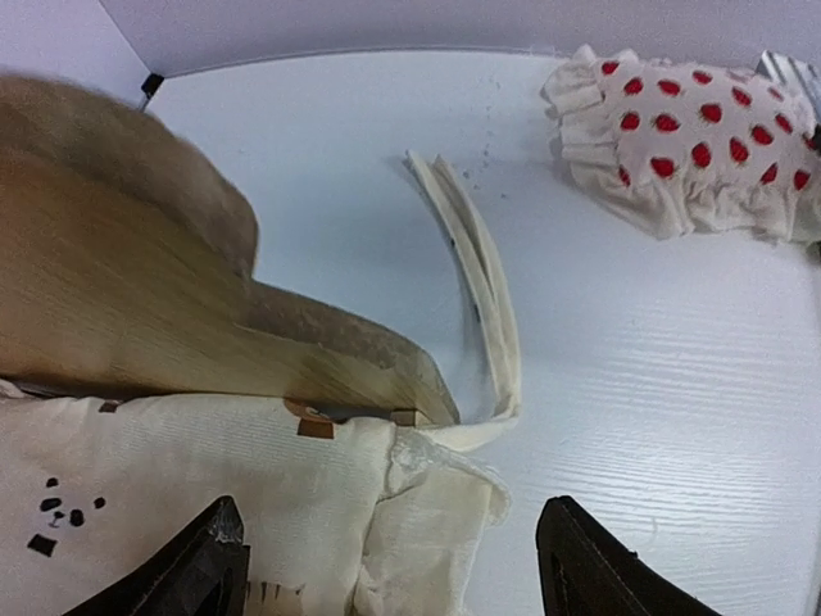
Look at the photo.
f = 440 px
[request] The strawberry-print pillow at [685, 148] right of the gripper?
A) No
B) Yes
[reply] B
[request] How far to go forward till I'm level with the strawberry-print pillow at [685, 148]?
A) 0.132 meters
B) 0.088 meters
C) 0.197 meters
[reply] C
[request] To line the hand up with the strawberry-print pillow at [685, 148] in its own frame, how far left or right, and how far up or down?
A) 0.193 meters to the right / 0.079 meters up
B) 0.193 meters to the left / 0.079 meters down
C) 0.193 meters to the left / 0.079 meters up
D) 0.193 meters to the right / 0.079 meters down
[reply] A
